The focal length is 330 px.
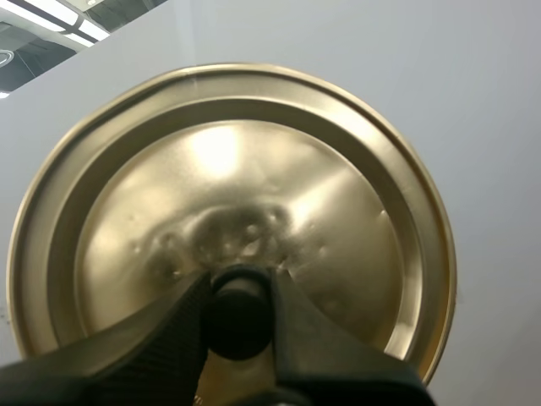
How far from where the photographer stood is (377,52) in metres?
0.298

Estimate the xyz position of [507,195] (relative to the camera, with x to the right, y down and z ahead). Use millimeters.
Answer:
(210, -6, 296)

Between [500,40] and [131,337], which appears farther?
[500,40]

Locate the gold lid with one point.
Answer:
[254,203]

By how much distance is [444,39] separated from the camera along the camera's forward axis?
301mm

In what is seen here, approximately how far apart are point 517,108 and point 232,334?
0.332 meters

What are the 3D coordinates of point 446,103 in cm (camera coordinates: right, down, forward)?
(15.6, -9.1, 30.0)

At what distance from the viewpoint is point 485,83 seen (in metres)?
0.302

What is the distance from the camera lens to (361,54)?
29.8 cm

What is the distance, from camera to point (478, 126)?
301 mm

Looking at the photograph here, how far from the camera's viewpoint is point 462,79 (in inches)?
11.85

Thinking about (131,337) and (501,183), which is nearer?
(131,337)

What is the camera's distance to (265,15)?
0.958 ft

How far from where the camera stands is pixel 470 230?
29.3 centimetres

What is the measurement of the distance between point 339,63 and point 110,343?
0.287 meters

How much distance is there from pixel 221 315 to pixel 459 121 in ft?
0.947

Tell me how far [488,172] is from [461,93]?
77 millimetres
